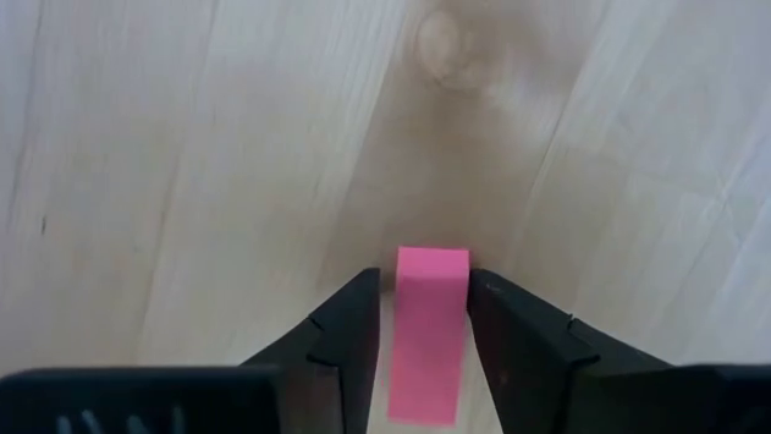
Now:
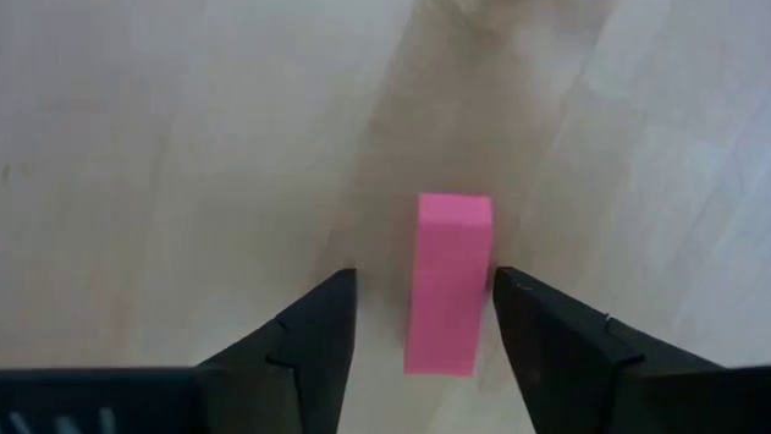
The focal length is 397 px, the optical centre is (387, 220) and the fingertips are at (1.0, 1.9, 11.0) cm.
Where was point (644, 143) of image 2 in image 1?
[627, 195]
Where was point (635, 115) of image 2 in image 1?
[616, 167]
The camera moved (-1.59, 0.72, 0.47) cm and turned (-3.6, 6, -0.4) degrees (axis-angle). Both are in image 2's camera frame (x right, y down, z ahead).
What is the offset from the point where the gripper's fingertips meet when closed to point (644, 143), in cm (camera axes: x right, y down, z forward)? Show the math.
In image 1: (627, 195)
Lens distortion: small
Without the rotation = (627, 195) rotated by (3.6, -6, 0.4) degrees = (575, 173)
Disparity in x = 575 - 644 = -69 px
Pixels from centre = 575 - 387 = 188 px
Depth = (focal length · move right - pixels from centre · move ahead) / disparity = (397 · (-1.59) - 188 · 0.47) / (-69) = (-631.23 - 88.36) / (-69) = -719.59 / (-69) = 10.4 cm
Right of the camera = (x - centre x) · depth / focal length = (644 - 387) · 10.4 / 397 = 6.7 cm
Down from the camera = (y - centre y) · depth / focal length = (143 - 220) · 10.4 / 397 = -2.0 cm
Offset = (right, down, depth) - fingertips = (6.7, -2.0, 10.4) - (1.0, 1.9, 11.0) = (5.7, -3.9, -0.6) cm
Between the fingers? no
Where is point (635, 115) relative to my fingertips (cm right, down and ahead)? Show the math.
In image 1: (616, 167)
Lens distortion: small
Without the rotation = (616, 167) rotated by (3.6, -6, 0.4) degrees = (566, 146)
Disparity in x = 566 - 635 = -69 px
Pixels from centre = 566 - 387 = 179 px
Depth = (focal length · move right - pixels from centre · move ahead) / disparity = (397 · (-1.59) - 179 · 0.47) / (-69) = (-631.23 - 84.13) / (-69) = -715.36 / (-69) = 10.4 cm
Right of the camera = (x - centre x) · depth / focal length = (635 - 387) · 10.4 / 397 = 6.5 cm
Down from the camera = (y - centre y) · depth / focal length = (115 - 220) · 10.4 / 397 = -2.8 cm
Offset = (right, down, depth) - fingertips = (6.5, -2.8, 10.4) - (1.0, 1.9, 11.0) = (5.5, -4.7, -0.6) cm
Between the fingers? no
